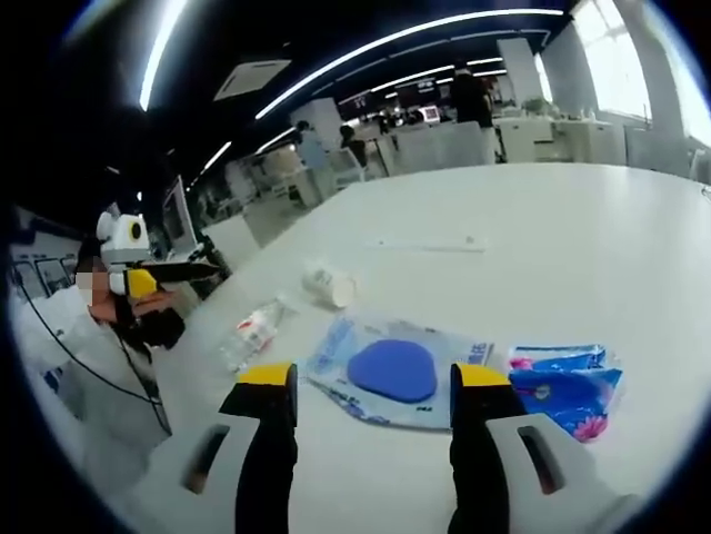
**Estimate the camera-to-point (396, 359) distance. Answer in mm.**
255

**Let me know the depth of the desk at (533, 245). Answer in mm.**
342

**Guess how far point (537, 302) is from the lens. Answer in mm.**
252

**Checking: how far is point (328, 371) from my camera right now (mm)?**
271

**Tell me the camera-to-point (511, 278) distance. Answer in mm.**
305

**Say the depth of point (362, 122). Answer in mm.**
3220

